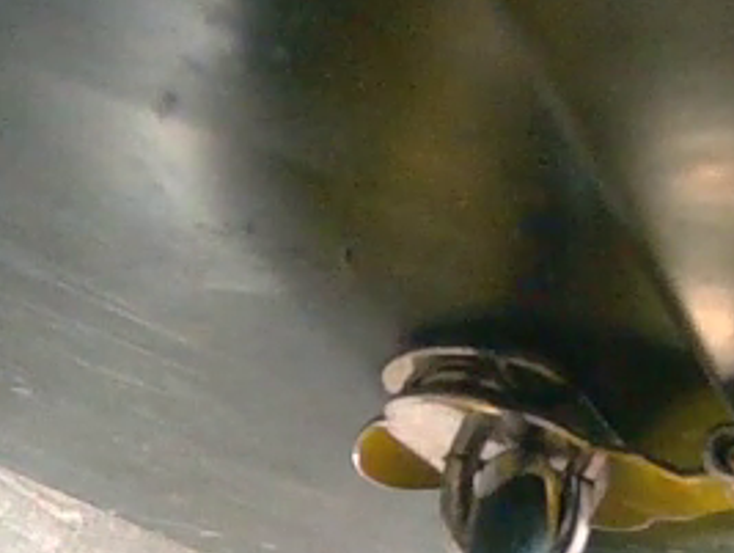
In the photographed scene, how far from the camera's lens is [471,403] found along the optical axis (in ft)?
0.244

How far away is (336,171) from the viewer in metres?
0.062

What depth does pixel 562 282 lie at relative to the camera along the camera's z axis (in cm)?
6.4

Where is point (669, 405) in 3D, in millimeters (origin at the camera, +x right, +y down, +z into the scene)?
(21, 9, 72)

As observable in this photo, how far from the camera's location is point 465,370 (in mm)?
74

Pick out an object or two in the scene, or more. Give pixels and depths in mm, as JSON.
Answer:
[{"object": "metal hasp", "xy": [694, 471], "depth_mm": 78}]

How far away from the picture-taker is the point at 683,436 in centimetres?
7.5

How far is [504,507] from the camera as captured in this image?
0.065 metres

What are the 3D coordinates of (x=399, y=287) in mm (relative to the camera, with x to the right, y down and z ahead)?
(2, 1, 71)

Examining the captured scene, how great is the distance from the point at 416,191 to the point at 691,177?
0.016 m

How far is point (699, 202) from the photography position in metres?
0.054

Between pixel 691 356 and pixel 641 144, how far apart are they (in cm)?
1.9

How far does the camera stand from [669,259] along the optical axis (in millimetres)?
59
